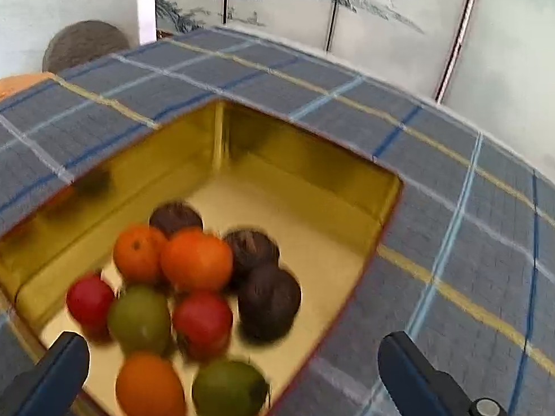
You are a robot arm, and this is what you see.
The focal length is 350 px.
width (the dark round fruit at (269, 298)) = 1.3 in
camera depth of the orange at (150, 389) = 5.7 in
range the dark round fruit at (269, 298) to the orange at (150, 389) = 3.0 in
